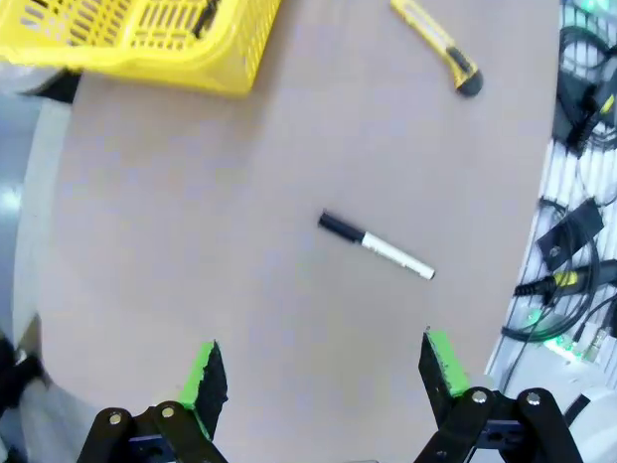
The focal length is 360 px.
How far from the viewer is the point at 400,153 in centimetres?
36.7

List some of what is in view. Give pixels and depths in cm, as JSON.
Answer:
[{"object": "slim black pen", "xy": [204, 13], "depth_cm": 35.2}, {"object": "marker", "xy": [378, 247], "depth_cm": 37.3}, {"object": "basket", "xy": [143, 38], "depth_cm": 36.5}]

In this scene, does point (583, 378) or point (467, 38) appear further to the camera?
point (583, 378)

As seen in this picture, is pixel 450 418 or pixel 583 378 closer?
pixel 450 418

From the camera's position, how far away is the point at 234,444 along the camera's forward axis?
0.40m

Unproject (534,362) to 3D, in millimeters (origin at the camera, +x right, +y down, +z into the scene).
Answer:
(368, 212, 478)

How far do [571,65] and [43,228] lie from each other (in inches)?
76.31

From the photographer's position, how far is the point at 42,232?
1.35 m

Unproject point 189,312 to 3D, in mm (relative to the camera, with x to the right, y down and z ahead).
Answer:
(-138, 94, 395)

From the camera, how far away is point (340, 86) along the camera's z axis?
364mm

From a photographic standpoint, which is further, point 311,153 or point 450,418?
point 311,153

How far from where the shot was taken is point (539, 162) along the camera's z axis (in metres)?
0.36

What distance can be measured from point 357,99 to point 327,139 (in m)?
0.06

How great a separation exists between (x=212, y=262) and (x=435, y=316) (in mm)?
257

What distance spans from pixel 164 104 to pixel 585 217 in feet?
2.16

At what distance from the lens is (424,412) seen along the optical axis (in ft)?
1.27

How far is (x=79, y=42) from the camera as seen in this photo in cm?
29.9

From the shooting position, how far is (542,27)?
0.34 metres
